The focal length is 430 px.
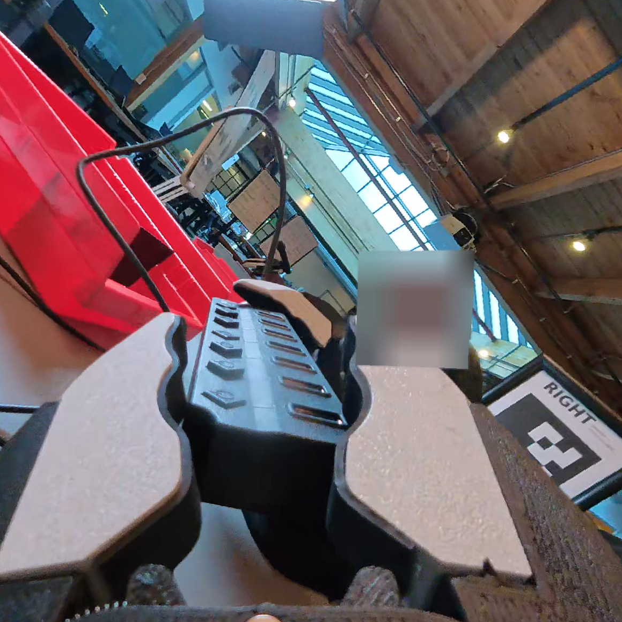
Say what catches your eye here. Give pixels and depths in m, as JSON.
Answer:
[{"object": "hub", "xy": [263, 385], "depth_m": 0.123}, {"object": "red bin", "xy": [41, 167], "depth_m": 0.342}]

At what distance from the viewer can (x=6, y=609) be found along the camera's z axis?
0.05 m

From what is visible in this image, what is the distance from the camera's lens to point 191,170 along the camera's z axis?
112.4 centimetres

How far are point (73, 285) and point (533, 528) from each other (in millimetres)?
339

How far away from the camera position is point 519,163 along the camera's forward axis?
15.530 feet

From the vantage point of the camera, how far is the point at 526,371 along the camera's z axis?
2.851 ft

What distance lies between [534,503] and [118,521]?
0.220ft

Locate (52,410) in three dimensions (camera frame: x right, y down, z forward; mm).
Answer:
(-54, 21, 82)

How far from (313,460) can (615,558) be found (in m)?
0.06

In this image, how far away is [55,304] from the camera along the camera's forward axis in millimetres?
322

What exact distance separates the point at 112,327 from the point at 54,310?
0.07 m

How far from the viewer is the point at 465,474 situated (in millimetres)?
77

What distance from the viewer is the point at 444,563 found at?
62mm

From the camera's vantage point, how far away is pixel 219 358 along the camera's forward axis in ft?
0.45

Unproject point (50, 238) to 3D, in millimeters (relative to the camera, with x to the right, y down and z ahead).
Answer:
(-212, -56, 331)
